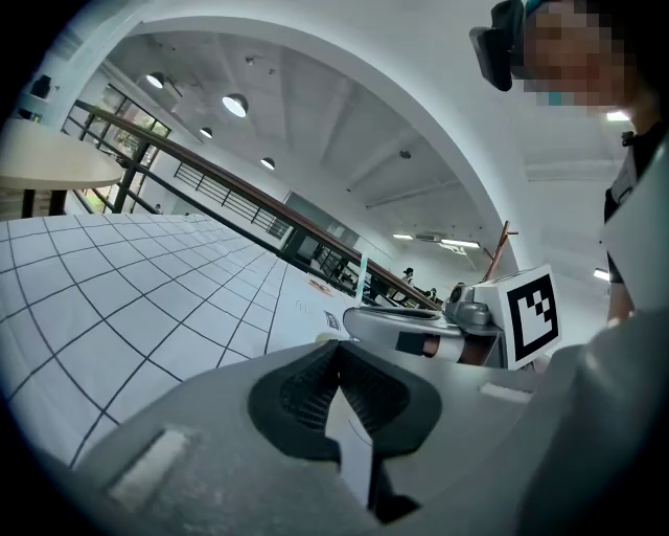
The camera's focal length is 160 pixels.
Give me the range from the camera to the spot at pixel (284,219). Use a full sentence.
From the lens, the spot at pixel (284,219) is about 78 cm away.
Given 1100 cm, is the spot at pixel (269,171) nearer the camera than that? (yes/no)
Yes.
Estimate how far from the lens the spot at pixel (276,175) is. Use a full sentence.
The spot at pixel (276,175) appears at a camera distance of 532 cm.
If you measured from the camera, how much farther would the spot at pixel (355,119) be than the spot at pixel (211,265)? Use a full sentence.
Relative to the spot at pixel (211,265), the spot at pixel (355,119) is further back by 243 cm.
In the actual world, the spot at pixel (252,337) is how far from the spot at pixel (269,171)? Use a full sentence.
As the crow flies, the spot at pixel (252,337) to the spot at pixel (269,171) is 669 cm.
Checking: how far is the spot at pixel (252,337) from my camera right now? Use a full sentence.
The spot at pixel (252,337) lies at roughly 21 cm from the camera.
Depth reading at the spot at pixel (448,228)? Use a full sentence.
The camera is separated from the spot at pixel (448,228) by 409 cm.
